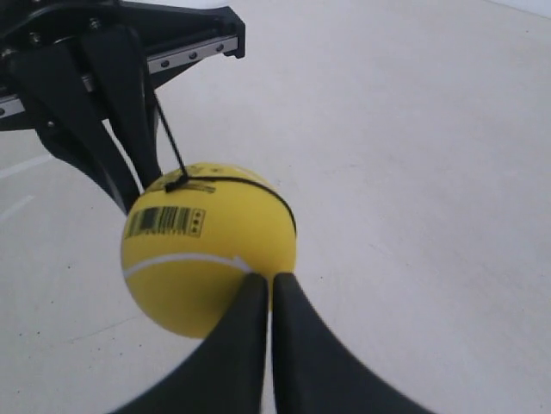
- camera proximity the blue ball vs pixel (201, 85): Not in this picture.
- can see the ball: Yes.
